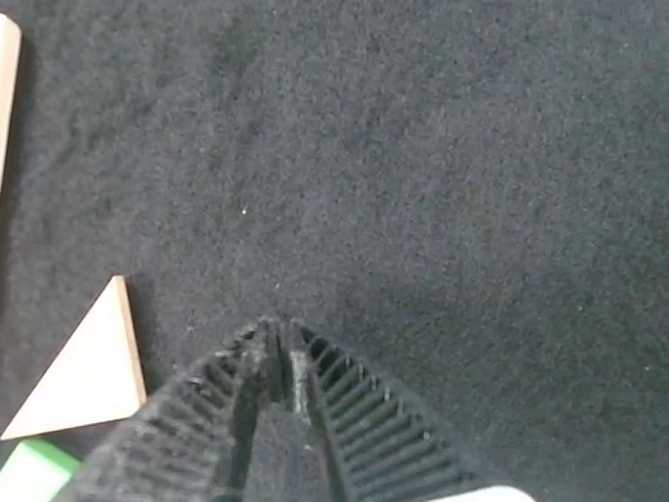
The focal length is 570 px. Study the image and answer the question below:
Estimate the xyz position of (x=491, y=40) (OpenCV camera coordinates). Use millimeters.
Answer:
(46, -61, 169)

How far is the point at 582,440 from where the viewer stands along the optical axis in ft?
0.557

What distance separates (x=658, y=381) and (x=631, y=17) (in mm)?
107

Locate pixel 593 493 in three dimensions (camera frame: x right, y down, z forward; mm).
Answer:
(76, 71, 170)

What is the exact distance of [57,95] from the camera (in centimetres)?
16.2

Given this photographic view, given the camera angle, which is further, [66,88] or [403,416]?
[66,88]

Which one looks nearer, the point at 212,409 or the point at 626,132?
the point at 212,409

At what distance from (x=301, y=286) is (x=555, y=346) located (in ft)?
0.250

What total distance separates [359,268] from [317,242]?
14 millimetres

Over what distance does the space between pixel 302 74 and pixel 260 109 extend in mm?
16

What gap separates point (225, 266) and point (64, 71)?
0.071m

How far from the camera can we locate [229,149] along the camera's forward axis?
164 mm

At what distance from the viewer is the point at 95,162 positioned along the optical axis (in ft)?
0.532

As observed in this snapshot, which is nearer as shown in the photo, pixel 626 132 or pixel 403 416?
pixel 403 416

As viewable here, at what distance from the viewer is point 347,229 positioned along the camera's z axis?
0.166 metres

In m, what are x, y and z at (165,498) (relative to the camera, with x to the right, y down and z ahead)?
(-0.024, 0.036, 0.082)

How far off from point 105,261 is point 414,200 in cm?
9.0

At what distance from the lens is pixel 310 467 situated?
0.164m

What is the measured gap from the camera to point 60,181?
0.530ft

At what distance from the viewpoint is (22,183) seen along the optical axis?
16.1 centimetres

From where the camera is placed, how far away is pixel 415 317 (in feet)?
0.548
